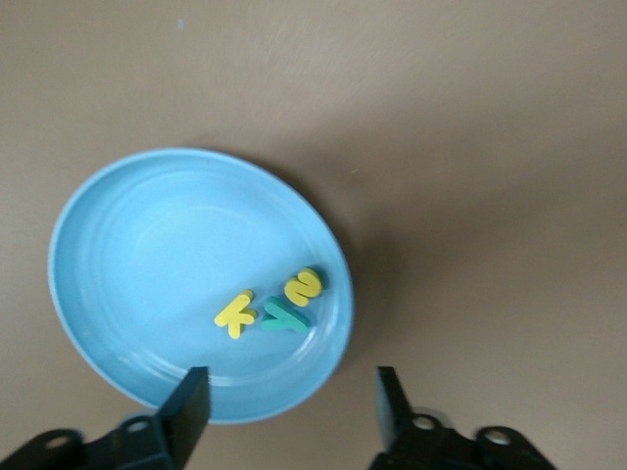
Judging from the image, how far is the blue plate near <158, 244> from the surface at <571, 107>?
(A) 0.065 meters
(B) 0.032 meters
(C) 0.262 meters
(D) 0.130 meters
C
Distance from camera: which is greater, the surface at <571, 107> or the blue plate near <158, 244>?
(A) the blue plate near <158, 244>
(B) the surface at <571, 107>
A
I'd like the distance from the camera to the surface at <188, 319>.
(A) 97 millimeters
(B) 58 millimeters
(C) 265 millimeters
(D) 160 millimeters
C
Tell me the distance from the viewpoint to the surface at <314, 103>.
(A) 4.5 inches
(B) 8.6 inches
B
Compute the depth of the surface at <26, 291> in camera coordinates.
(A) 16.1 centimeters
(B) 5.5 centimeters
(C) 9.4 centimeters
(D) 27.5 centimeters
D
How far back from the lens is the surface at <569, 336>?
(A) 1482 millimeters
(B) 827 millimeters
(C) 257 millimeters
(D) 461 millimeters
C
